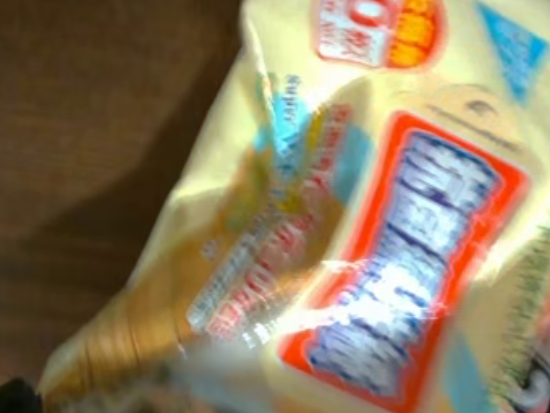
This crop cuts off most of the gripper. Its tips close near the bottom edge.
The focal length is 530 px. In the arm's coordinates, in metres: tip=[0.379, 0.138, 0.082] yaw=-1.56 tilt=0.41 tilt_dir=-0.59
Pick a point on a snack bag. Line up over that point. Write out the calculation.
Snack bag: pixel (314, 331)
Spot straight below the gripper: (248, 335)
Offset right in the image ≈ 0.018 m
Offset up in the image ≈ 0.000 m
Image right, in the arm's axes = (cos(yaw), sin(yaw)) = (cos(-1.56), sin(-1.56)) = (0.011, -1.000)
Image up, in the arm's axes = (-sin(yaw), cos(yaw)) = (1.000, 0.011)
Move = offset right × image right + offset up × image up = 0.018 × (0.011, -1.000) + 0.000 × (1.000, 0.011) = (0.000, -0.018) m
Target = tip + move = (0.379, 0.138) + (0.000, -0.018) = (0.379, 0.120) m
Length of the move = √(0.000² + (-0.018)²) = 0.018 m
Already lined up (within 0.02 m)? 0.018 < 0.02, so yes
